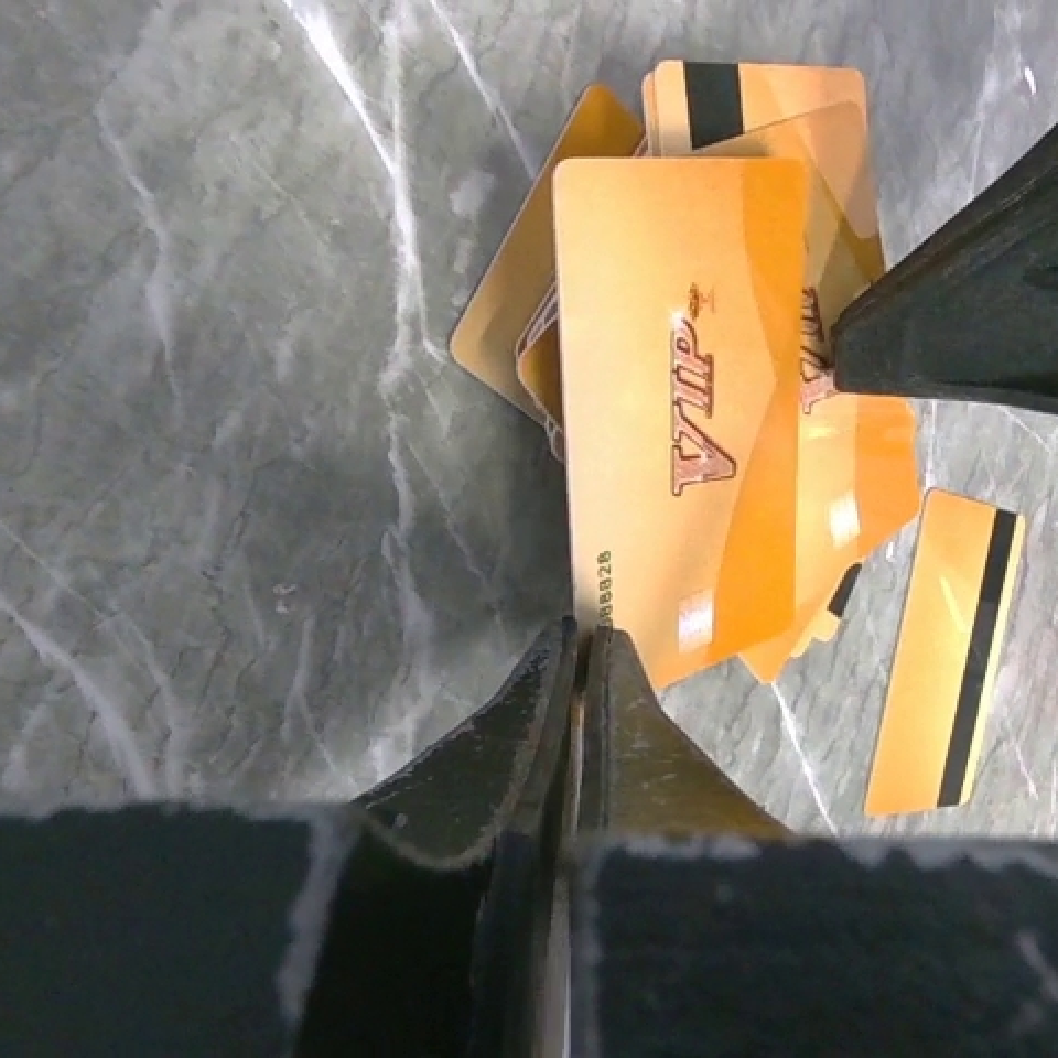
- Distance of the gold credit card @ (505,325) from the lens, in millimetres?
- 152 mm
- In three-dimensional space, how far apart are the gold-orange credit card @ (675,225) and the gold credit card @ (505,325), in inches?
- 1.2 in
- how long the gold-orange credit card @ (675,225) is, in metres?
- 0.083 m
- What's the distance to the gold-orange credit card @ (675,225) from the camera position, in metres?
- 0.145 m
